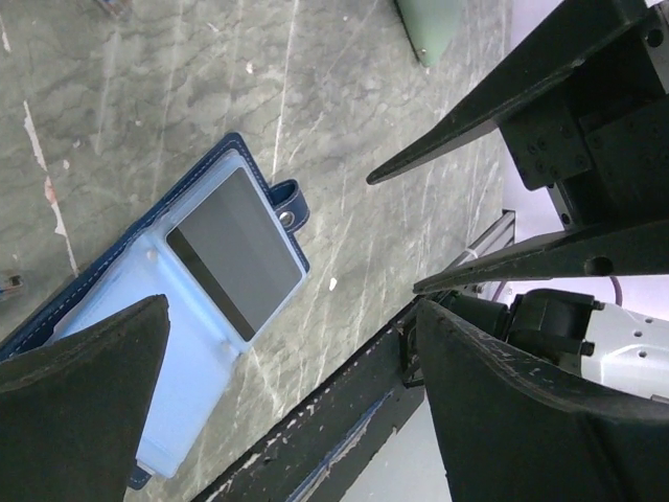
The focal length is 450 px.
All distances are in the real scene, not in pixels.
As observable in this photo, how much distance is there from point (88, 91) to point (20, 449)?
14.7 centimetres

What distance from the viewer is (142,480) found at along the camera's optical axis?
214 mm

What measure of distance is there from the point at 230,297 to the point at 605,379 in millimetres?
340

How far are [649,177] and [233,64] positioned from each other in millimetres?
190

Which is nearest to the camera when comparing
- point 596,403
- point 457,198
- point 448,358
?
point 596,403

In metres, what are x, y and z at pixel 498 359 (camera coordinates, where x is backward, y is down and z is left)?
(-0.095, 0.022, -0.034)

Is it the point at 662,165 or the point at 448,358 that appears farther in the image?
the point at 662,165

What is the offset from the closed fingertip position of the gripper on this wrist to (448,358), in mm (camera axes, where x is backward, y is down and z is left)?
(34, 9, -43)

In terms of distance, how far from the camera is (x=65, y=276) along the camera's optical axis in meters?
0.174

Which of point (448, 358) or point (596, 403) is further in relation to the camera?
point (448, 358)

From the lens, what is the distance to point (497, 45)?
55.5cm

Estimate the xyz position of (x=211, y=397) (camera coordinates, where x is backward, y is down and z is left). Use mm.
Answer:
(-230, 76, 64)

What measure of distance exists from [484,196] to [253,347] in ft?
1.389

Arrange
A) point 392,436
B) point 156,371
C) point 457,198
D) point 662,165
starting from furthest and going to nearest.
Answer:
point 457,198 → point 392,436 → point 662,165 → point 156,371

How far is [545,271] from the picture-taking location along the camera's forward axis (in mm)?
190

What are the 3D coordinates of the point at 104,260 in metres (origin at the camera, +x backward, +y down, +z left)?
(-0.184, 0.004, 0.097)

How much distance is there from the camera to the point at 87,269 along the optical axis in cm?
18.1

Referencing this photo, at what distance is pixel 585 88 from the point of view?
7.33 inches

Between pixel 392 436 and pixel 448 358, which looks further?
pixel 392 436

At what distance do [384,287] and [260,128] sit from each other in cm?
20.0

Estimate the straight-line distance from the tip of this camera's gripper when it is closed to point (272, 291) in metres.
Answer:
0.113

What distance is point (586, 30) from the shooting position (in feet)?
0.518

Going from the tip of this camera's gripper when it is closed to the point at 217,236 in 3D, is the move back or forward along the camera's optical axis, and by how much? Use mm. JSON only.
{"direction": "forward", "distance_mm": 72}

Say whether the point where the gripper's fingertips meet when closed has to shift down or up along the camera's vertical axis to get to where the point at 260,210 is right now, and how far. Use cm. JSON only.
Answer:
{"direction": "up", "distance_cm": 4.0}

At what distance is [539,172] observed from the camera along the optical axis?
224mm

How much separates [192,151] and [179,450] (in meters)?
0.145

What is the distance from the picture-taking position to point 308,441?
1.108 ft
